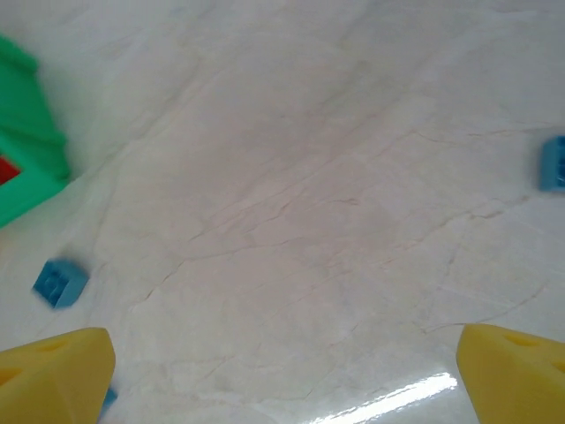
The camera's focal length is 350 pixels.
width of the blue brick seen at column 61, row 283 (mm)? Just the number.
38
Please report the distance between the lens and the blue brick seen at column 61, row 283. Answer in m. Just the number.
0.298
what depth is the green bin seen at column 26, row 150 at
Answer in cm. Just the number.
27.5
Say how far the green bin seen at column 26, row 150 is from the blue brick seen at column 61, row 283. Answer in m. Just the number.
0.114
